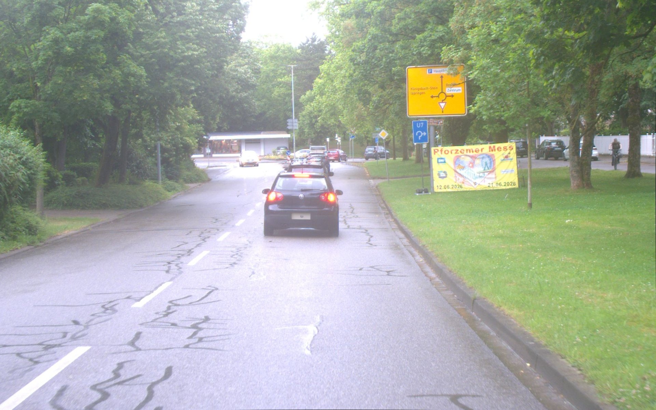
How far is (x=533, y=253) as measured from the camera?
17919 mm

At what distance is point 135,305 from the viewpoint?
1341 cm

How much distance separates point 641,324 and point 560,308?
127 centimetres

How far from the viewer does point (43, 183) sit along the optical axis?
27607 mm

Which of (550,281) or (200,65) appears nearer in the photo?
(550,281)

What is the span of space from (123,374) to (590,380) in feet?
11.5

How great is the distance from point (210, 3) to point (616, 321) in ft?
104

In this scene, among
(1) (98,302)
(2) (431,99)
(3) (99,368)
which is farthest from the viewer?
(2) (431,99)

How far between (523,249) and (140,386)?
11626mm

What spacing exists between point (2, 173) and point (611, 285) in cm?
1284

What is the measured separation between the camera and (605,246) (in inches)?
731

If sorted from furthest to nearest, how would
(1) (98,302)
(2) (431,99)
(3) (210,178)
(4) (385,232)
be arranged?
(3) (210,178), (2) (431,99), (4) (385,232), (1) (98,302)

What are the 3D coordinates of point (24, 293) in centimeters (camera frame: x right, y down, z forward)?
(-397, 121, 1543)

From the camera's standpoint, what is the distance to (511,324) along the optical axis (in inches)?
443

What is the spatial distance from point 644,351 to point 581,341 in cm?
60

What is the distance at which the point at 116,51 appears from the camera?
36.3 meters

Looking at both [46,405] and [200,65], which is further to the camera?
[200,65]

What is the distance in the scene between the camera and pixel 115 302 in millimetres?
13707

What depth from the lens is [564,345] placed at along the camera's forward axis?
30.5ft

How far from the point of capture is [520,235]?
22227mm

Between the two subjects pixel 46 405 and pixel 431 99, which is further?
pixel 431 99

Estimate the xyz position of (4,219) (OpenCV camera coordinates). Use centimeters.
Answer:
(-694, 40, 2529)

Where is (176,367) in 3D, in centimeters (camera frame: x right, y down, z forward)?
(-117, 130, 920)
